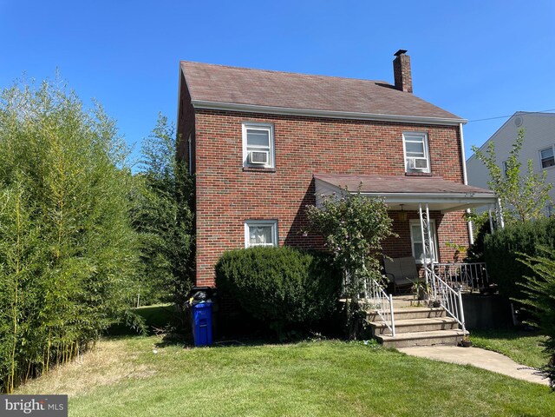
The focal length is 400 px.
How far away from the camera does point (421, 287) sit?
9508 millimetres

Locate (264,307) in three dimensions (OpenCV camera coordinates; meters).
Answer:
(-0.25, 1.98, 8.01)

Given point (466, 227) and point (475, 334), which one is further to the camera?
point (466, 227)

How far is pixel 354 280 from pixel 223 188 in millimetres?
4352

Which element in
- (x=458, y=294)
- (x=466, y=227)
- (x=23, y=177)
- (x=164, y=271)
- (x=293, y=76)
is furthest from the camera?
(x=293, y=76)

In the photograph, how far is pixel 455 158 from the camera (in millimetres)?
12953

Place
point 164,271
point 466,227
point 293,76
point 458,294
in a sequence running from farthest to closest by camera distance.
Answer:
point 293,76 → point 466,227 → point 164,271 → point 458,294

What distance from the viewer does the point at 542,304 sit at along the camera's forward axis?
3.65 m

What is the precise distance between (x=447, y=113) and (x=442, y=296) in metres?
7.04

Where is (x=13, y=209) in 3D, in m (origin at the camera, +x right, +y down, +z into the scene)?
(-4.11, 0.02, 6.23)

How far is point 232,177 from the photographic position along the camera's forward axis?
10.8 metres

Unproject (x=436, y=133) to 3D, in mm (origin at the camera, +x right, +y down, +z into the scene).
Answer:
(5119, -2413, 12898)

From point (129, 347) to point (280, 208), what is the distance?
501 cm

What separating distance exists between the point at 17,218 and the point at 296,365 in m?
4.94

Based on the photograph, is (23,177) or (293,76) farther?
(293,76)

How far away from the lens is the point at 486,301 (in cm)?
931

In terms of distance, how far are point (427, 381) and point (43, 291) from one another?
19.2 feet

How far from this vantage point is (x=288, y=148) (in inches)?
450

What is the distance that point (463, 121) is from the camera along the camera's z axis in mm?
12992

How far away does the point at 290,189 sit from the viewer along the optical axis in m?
11.2

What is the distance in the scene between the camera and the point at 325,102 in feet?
41.5

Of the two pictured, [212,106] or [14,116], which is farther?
[212,106]

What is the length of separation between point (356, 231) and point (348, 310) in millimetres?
1705
